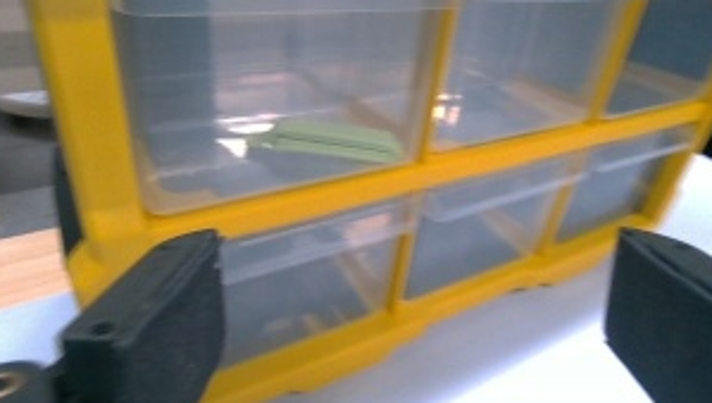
Q: What is the distance between the camera and the point at 515,296? Use m. Tell me briefly.
A: Roughly 0.342 metres.
Q: Which is further off, the point at 446,41 or the point at 353,13? Tell me briefly.
A: The point at 446,41, by depth.
Q: please estimate depth for the point at 196,299
Use m. Tell me briefly.
A: Depth: 0.086 metres.
Q: Tell which is farther away: the point at 651,294 or the point at 398,339. Answer in a sentence.
A: That's the point at 398,339.
Q: Tell me how far it is between the point at 439,242 and the point at 515,296. Use m. Tell me briefly.
A: Around 0.096 metres, point to point.
